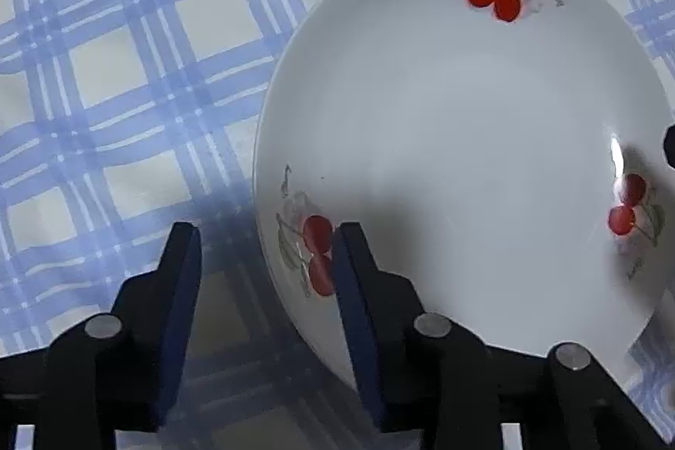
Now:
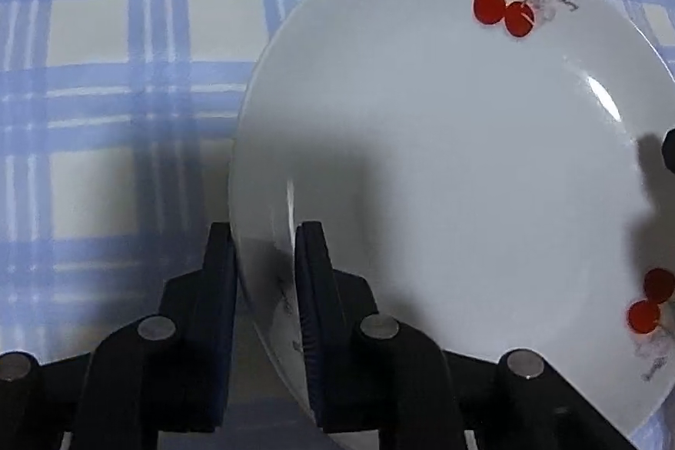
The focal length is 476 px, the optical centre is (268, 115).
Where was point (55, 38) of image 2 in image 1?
out of view
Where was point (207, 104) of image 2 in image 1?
out of view
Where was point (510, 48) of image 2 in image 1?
out of view
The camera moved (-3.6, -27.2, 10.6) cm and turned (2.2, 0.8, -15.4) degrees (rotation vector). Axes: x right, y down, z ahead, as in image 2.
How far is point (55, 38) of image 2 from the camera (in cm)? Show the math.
Same point in image 1: out of view, so can't triangulate
Depth by eye: about 15.5 cm
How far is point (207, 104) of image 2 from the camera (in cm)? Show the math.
Same point in image 1: out of view, so can't triangulate
Depth by eye: about 15.7 cm
